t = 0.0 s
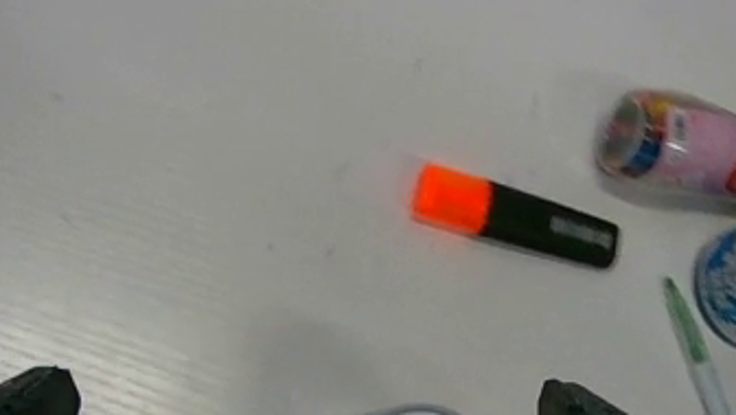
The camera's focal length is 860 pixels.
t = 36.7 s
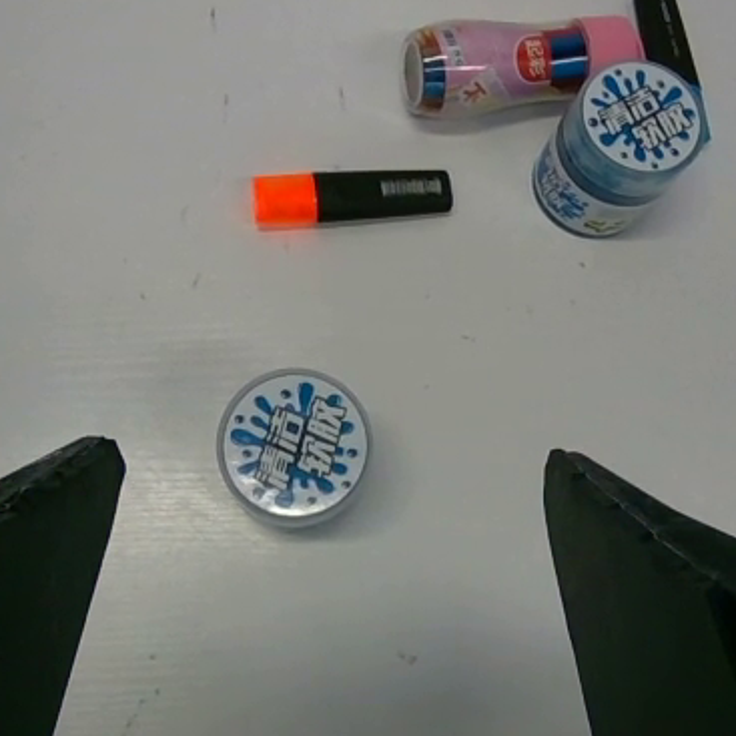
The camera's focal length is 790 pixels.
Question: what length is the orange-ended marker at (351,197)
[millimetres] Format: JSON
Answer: {"result_mm": 104}

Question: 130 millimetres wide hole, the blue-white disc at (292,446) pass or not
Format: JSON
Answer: {"result": true}

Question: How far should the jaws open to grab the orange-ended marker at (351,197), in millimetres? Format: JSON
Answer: {"result_mm": 26}

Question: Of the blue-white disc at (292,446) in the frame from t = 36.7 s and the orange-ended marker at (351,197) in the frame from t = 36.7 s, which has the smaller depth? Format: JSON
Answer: {"result": "blue-white disc"}

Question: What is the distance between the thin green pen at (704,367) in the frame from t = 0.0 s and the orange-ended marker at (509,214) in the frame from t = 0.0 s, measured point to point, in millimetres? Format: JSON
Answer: {"result_mm": 130}

